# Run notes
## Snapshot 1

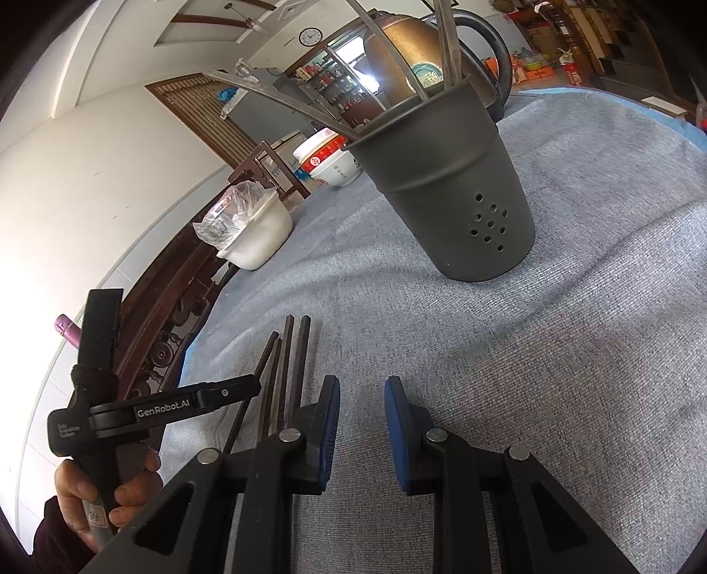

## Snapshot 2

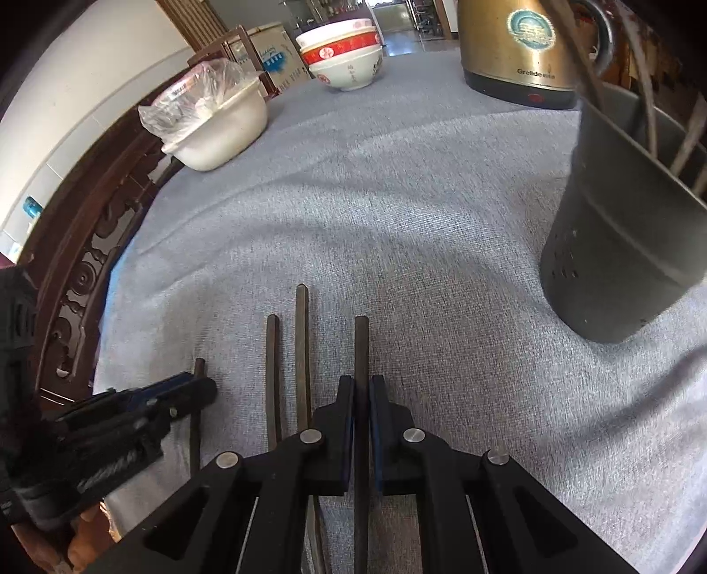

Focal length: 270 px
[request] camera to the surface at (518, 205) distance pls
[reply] 14.5 centimeters
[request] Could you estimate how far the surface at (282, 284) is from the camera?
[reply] 17.8 centimeters
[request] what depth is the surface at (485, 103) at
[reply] 20.6 centimeters
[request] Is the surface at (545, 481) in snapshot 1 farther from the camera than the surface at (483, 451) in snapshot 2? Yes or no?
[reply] No
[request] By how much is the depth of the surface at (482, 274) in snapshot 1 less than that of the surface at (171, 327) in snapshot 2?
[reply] 6.6 centimeters
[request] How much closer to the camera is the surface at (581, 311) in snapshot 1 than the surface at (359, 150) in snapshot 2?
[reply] 12.9 centimeters
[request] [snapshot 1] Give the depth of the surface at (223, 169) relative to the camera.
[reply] 206.1 centimeters
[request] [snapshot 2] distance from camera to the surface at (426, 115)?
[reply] 21.8 centimeters
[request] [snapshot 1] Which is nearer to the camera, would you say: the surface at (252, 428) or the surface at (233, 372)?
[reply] The surface at (252, 428)
